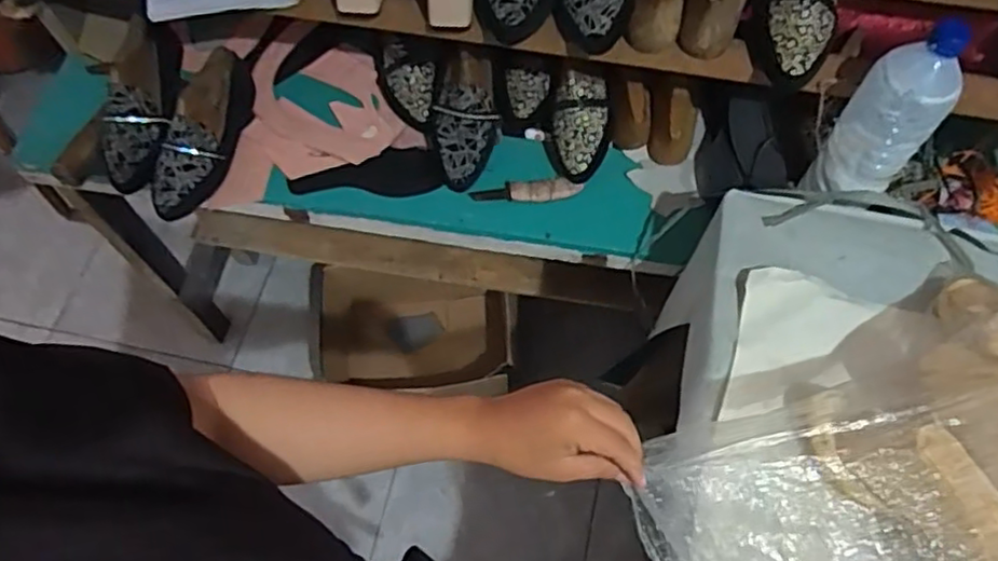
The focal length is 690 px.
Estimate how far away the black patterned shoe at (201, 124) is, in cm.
91.3
